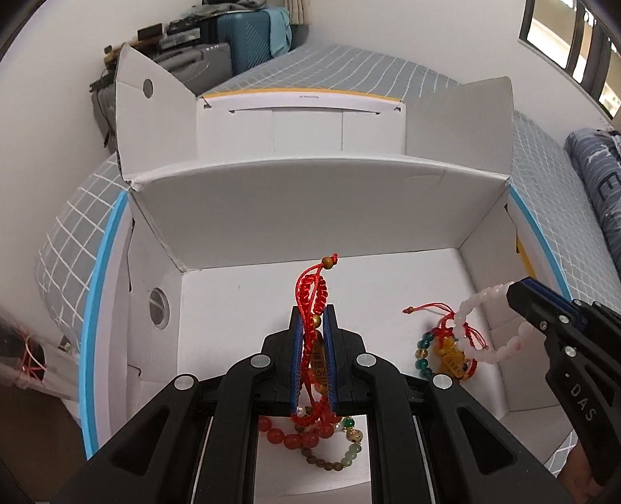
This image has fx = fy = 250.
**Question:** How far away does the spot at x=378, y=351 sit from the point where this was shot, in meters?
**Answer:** 0.200 m.

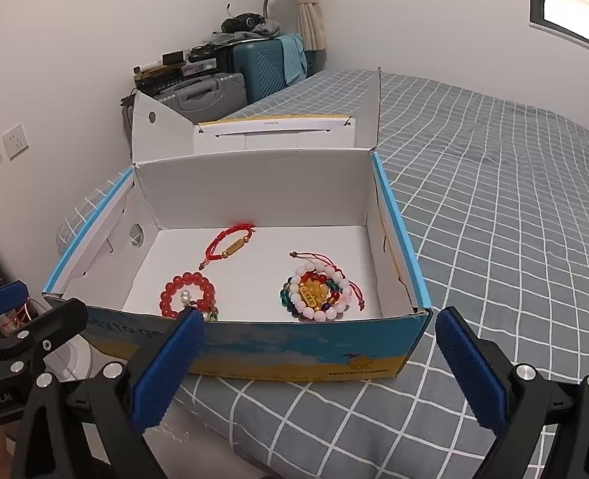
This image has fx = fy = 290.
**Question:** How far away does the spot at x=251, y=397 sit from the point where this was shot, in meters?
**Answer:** 0.237 m.

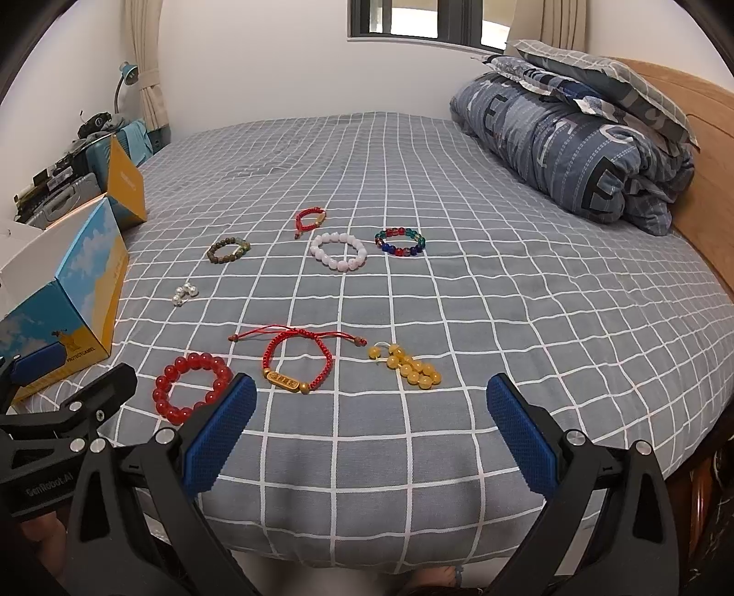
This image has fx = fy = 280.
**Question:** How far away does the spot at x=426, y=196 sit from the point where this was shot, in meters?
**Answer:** 0.496 m.

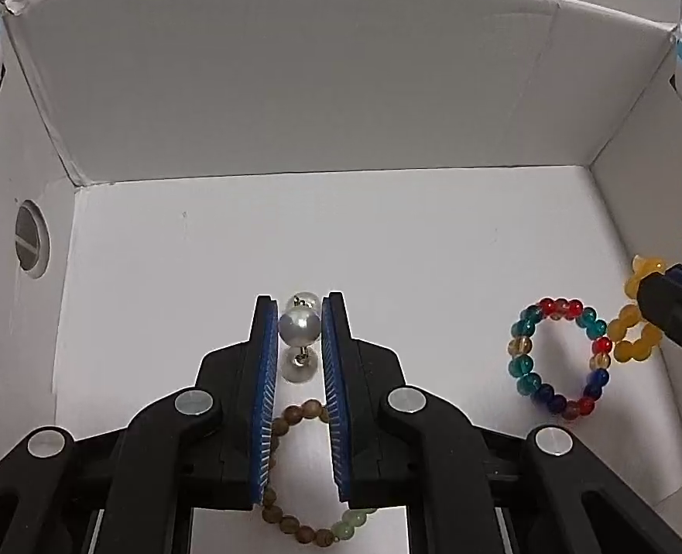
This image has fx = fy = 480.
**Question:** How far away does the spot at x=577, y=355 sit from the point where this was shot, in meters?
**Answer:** 0.227 m.

